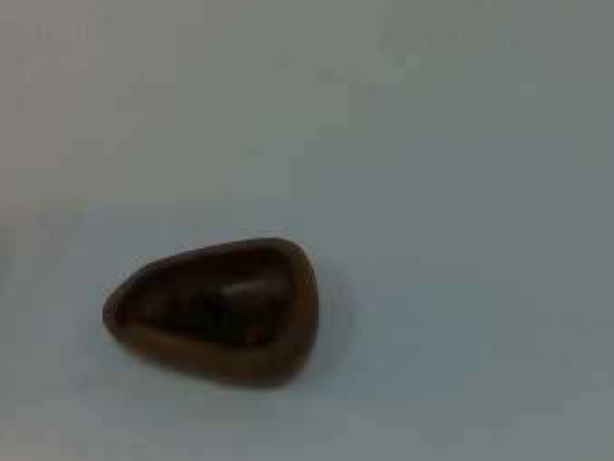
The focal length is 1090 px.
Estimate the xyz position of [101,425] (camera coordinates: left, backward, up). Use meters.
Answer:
(0.088, -0.476, -0.084)

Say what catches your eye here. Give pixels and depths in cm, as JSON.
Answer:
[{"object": "cup", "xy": [211, 312], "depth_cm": 50.1}]

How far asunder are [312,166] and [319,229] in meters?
0.047

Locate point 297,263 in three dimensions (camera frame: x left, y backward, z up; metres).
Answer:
(0.004, -0.497, -0.015)

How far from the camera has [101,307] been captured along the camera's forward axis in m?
0.523

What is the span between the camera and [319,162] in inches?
22.92

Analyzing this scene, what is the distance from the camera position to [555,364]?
47.3 centimetres

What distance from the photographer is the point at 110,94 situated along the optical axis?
63.8 cm

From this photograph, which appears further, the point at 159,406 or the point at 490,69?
the point at 490,69

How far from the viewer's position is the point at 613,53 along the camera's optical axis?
625 mm

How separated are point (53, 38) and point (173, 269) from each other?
23.3cm

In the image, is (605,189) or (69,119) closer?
(605,189)

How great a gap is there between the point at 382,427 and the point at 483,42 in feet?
0.904

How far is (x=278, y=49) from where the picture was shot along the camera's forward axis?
2.153 feet

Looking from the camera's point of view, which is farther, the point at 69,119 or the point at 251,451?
the point at 69,119

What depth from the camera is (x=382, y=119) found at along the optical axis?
0.603 meters

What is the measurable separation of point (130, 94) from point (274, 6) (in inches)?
4.38

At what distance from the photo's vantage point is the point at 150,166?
0.592 meters
